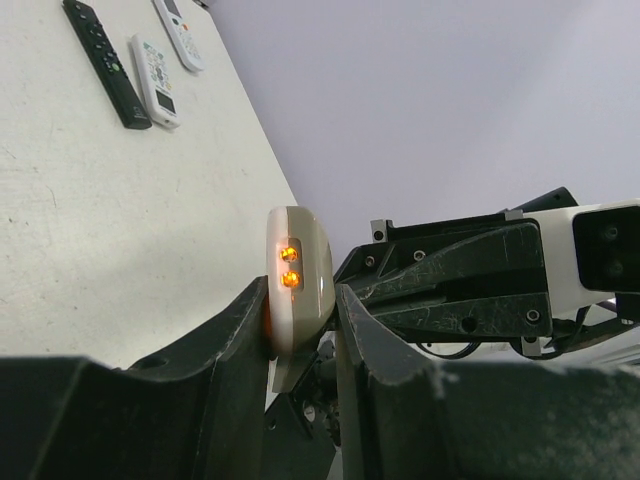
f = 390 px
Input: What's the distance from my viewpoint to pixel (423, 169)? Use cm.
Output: 80.6 cm
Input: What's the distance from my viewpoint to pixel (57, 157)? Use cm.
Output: 34.8 cm
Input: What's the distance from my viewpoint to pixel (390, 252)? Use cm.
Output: 22.2 cm
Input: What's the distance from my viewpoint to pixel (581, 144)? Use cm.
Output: 72.3 cm
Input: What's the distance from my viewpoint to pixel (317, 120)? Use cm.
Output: 85.2 cm
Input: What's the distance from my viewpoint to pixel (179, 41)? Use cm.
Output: 62.6 cm
